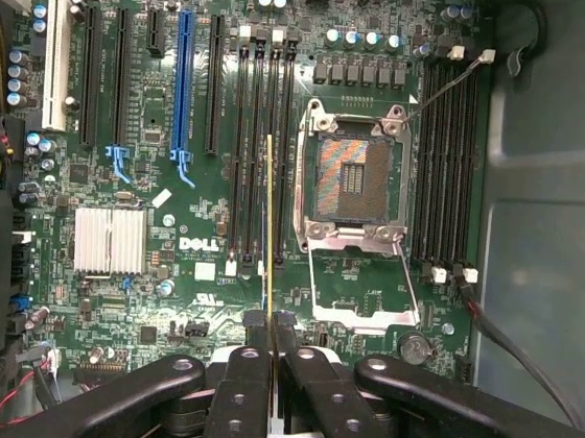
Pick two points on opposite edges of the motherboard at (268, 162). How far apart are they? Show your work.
Physical size ~ 30.9 cm
Edges: (26, 165), (482, 161)
Size in the image = sqrt((482 - 26)**2 + (165 - 161)**2) = 456 px
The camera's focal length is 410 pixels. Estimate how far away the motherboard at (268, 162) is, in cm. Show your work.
Depth = focal length * physical size / size in the image = 410 * 30.9 / 456 = 27.8 cm
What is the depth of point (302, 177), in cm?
27.6
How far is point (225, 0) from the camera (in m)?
0.273
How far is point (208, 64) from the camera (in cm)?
27.2
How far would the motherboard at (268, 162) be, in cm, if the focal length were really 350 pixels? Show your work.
Depth = focal length * physical size / size in the image = 350 * 30.9 / 456 = 23.7 cm
